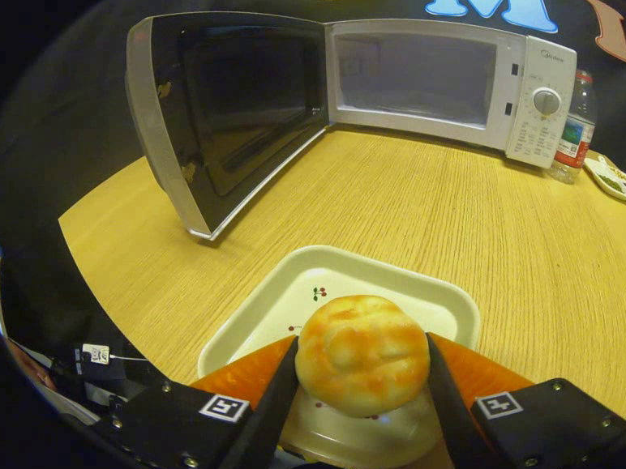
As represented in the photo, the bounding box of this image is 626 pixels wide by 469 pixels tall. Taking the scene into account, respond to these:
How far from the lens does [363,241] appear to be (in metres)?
0.237

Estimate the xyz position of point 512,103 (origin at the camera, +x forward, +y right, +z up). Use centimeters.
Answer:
(24.0, 25.7, 21.2)

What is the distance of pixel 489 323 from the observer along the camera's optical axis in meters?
0.150

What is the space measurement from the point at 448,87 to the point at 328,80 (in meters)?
0.195

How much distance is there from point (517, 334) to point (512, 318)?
16 millimetres

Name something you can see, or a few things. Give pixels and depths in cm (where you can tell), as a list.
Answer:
- bun (363, 355)
- tray (323, 271): 21.5 cm

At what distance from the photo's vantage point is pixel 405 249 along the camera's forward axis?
0.725 ft

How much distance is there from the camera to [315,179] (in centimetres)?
33.9

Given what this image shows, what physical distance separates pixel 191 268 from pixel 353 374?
0.205 meters

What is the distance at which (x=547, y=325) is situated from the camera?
0.432ft

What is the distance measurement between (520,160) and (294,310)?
15.05 inches

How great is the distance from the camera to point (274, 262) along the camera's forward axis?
236 mm

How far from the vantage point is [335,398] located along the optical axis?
0.097 meters

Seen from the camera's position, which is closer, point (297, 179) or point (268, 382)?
point (268, 382)

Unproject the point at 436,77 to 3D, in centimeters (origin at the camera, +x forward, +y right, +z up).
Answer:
(30.4, 17.3, 28.0)

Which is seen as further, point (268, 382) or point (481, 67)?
point (481, 67)

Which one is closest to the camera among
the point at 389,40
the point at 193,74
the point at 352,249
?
the point at 193,74

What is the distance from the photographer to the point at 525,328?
137mm
